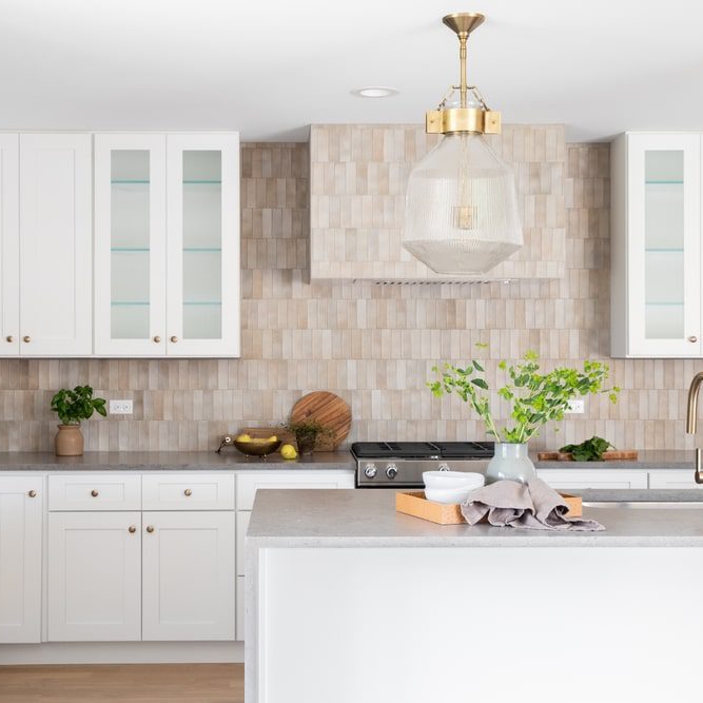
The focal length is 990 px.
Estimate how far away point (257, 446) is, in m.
4.707
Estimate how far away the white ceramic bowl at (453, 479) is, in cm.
277.0
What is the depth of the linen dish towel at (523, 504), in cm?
262.9
